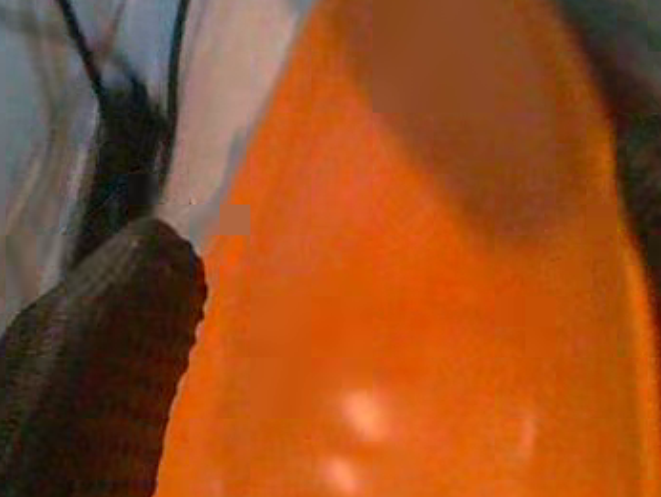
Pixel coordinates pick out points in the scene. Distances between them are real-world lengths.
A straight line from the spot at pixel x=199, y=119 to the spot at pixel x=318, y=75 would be 0.19 metres long.
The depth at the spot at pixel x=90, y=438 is 0.07 metres.
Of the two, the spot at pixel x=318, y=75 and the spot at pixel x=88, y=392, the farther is the spot at pixel x=318, y=75.
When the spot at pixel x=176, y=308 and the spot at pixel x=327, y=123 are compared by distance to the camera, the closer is the spot at pixel x=176, y=308.
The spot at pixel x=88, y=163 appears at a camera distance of 0.49 metres.
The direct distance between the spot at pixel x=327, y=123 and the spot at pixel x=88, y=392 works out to 0.16 metres.
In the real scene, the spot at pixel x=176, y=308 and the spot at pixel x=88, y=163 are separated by 0.42 metres, point to point.
